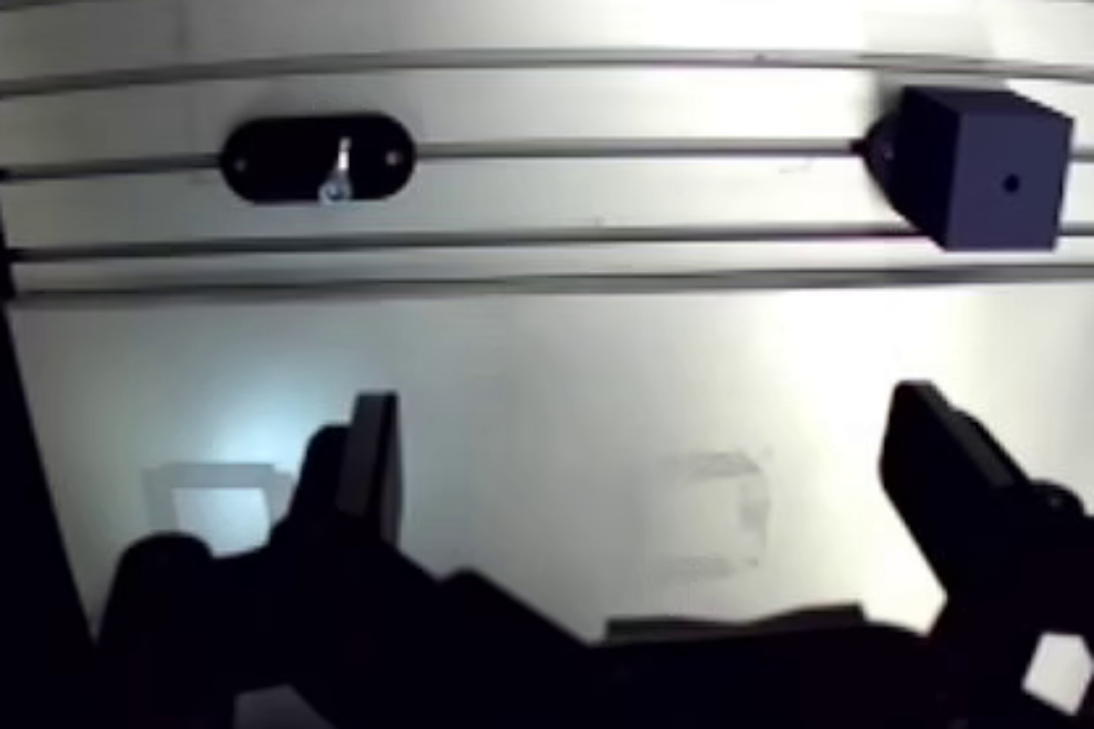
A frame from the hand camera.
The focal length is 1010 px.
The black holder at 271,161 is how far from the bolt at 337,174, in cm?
The actual distance between the bolt at 337,174 and the black holder at 271,161 is close to 4.8 centimeters.

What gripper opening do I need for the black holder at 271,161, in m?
A grasp on the black holder at 271,161 requires a jaw opening of about 0.044 meters.

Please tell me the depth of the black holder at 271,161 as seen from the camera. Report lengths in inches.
From where the picture was taken, the black holder at 271,161 is about 20.5 inches away.

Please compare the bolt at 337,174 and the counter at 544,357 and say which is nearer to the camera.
Of the counter at 544,357 and the bolt at 337,174, the one nearer the lens is the bolt.

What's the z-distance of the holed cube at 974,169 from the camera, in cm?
The distance between the lens and the holed cube at 974,169 is 46.9 centimeters.

